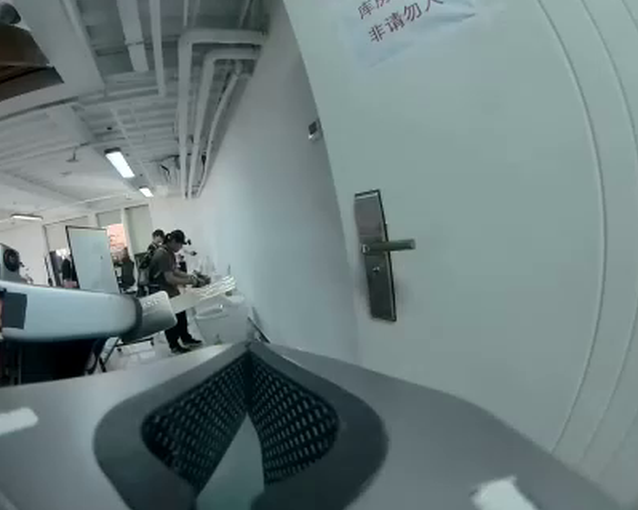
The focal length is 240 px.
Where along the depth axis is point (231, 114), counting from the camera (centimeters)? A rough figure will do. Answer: Looks like 202 cm.
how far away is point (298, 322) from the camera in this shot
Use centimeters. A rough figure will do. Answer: 178 cm or so.
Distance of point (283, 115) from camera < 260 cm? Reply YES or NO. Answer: YES.
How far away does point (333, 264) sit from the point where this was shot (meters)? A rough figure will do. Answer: Approximately 1.25 m.
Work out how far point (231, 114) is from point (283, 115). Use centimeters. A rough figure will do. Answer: Best guess: 117 cm.
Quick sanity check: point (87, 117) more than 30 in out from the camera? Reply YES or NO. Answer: YES.
